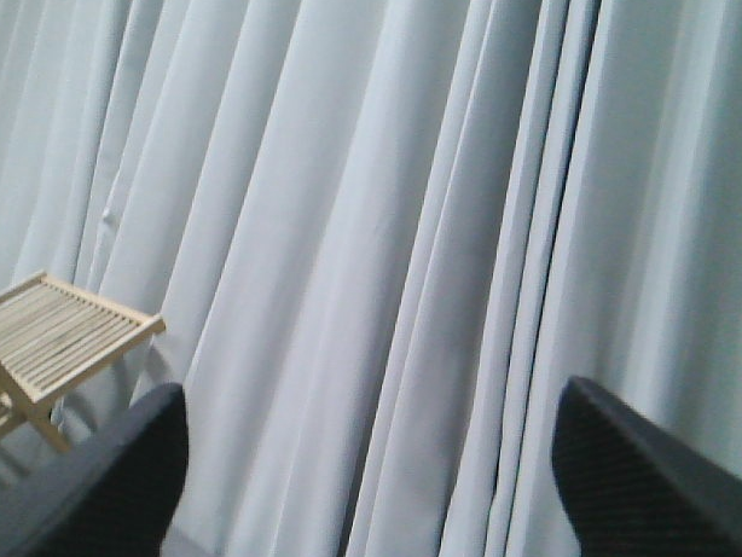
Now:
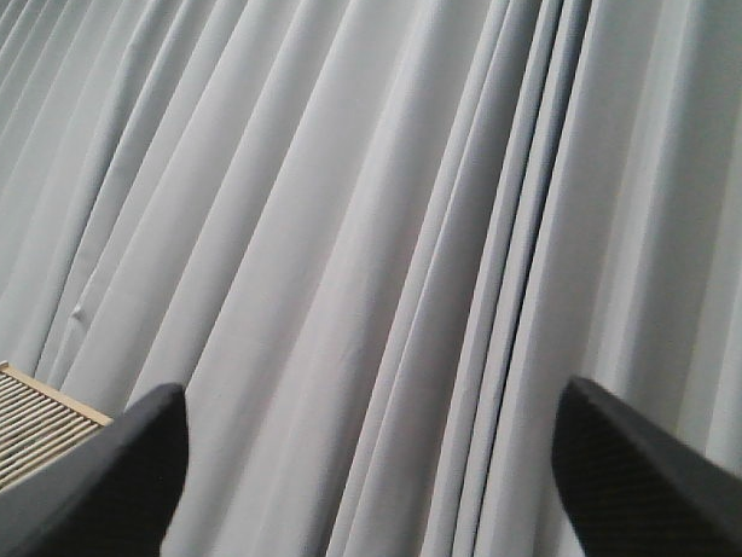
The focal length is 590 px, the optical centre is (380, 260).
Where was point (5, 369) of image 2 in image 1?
[44, 277]
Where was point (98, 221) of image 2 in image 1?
[114, 120]
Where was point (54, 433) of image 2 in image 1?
[96, 333]
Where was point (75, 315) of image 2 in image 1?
[105, 220]
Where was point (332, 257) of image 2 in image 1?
[358, 130]
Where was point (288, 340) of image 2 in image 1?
[318, 222]
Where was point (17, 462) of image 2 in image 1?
[63, 361]
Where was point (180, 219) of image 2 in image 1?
[195, 106]
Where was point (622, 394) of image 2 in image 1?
[691, 238]
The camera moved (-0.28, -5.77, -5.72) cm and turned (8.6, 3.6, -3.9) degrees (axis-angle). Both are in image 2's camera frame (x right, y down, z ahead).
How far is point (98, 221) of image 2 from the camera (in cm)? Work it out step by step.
Same point in image 1: (114, 120)
Lens distortion: small
Corrected for the turn = (114, 120) rotated by (-8.6, -3.6, 3.9) degrees = (83, 189)
Shift in y = 189 - 221 = -32 px
Pixels from centre = 189 - 260 = -71 px
Depth = (focal length * move down - pixels from centre * move ahead) / shift = (590 * (-5.77) - (-71) * (-5.72)) / (-32) = (-3404.3 - 406.12) / (-32) = -3810.42 / (-32) = 119.1 cm
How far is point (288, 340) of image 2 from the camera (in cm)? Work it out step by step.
Same point in image 1: (318, 222)
Lens distortion: small
Corrected for the turn = (318, 222) rotated by (-8.6, -3.6, 3.9) degrees = (280, 305)
Shift in y = 305 - 340 = -35 px
Pixels from centre = 305 - 260 = 45 px
Depth = (focal length * move down - pixels from centre * move ahead) / shift = (590 * (-5.77) - 45 * (-5.72)) / (-35) = (-3404.3 - (-257.4)) / (-35) = -3146.9 / (-35) = 89.9 cm
